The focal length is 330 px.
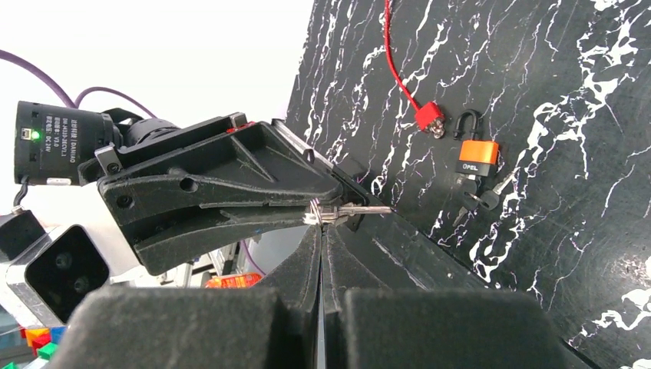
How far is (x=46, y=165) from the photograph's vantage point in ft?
0.678

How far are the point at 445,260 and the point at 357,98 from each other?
0.327 m

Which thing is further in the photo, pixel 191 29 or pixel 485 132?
pixel 191 29

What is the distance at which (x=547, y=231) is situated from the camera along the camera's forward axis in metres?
0.355

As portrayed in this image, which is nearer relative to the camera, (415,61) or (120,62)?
(415,61)

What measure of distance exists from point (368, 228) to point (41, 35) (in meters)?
0.666

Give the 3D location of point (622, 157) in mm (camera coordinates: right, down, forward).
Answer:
(277, -29, 306)

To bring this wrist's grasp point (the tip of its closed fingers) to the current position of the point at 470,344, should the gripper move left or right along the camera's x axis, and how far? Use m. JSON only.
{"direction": "right", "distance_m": 0.021}

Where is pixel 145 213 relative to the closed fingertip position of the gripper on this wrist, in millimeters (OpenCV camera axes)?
(-88, -4, 27)

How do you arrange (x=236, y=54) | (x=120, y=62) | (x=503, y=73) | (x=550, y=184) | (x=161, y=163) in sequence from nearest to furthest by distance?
(x=161, y=163) < (x=550, y=184) < (x=503, y=73) < (x=120, y=62) < (x=236, y=54)

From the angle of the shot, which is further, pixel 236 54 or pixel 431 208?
pixel 236 54

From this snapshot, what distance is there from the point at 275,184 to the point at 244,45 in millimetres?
682

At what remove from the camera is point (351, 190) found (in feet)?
2.023

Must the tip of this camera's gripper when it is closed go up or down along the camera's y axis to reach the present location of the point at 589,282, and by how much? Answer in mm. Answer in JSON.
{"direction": "down", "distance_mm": 75}

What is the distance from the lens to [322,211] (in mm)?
176

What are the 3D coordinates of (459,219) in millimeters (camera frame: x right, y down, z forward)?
(177, 42, 440)

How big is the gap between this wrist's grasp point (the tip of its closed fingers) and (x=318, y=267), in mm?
56

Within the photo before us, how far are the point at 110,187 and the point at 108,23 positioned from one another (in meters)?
0.620

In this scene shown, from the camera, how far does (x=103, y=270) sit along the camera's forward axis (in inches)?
7.74

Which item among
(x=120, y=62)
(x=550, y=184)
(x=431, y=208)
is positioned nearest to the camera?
(x=550, y=184)

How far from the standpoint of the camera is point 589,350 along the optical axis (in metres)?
0.324

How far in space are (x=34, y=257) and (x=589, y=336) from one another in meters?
0.447

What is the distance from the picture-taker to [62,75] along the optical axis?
617mm

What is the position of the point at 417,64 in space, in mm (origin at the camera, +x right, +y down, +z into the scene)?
(139, -188, 506)

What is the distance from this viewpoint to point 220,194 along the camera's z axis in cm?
17.6

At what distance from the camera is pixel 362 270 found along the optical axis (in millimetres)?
91

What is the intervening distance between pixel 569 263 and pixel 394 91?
340 millimetres
